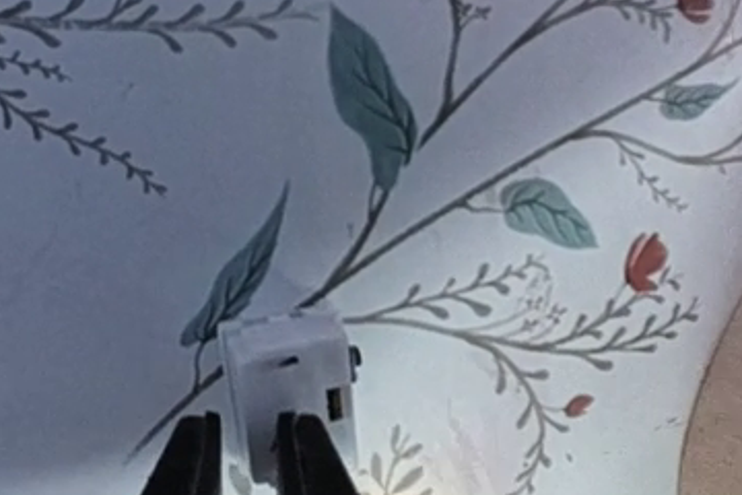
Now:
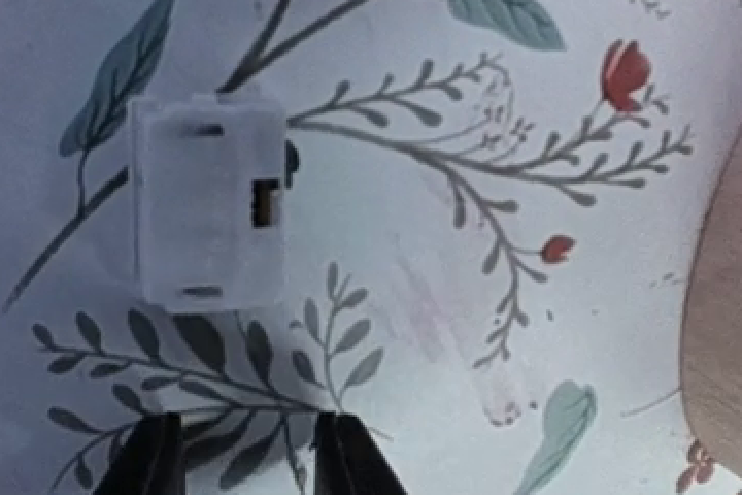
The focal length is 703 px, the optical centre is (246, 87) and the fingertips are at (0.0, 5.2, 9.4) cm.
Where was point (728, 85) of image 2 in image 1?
[733, 259]
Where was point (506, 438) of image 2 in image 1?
out of view
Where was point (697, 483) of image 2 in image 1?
out of view
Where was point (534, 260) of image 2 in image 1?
[559, 415]
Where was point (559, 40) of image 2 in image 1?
[593, 239]
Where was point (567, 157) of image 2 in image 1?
[592, 333]
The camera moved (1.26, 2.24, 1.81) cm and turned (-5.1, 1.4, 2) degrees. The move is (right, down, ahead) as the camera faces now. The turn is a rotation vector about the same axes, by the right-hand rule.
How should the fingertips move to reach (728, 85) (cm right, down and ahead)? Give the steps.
In image 1: (733, 259)
Lens distortion: too large to triangulate
Estimated depth: about 11.0 cm
Right of the camera: about 9.0 cm
Down from the camera: about 0.0 cm
Offset = (right, down, depth) - fingertips = (9.0, 0.0, 11.0) - (0.0, 5.2, 9.4) = (9.0, -5.2, 1.6) cm
Is that point where the fingertips would close? no
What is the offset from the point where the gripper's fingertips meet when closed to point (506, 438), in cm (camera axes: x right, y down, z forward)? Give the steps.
In image 1: out of view, so can't triangulate
Estimated depth: about 10.6 cm
Right of the camera: about 4.5 cm
Down from the camera: about 6.1 cm
Offset = (right, down, depth) - fingertips = (4.5, 6.1, 10.6) - (0.0, 5.2, 9.4) = (4.5, 0.9, 1.2) cm
Is that point where the fingertips would close? maybe
